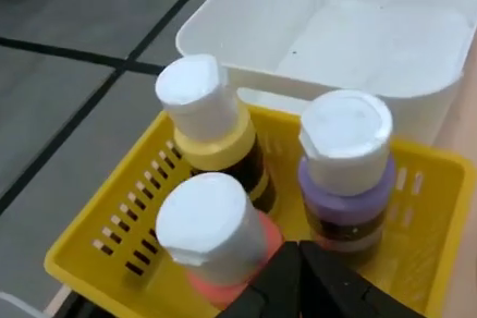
Question: If the yellow bottle located at <216, 138> and the purple bottle located at <346, 176> swapped places, on which side of the yellow bottle located at <216, 138> would the purple bottle located at <346, 176> then be in the image, left or right?
Answer: Left.

Question: To move the purple bottle located at <346, 176> toward the middle of the image, do I slide it left or right?
Answer: Left.

Question: To move the yellow tray located at <107, 258> off the picture by the shortest route, should it be slid left or right?
Answer: Left.

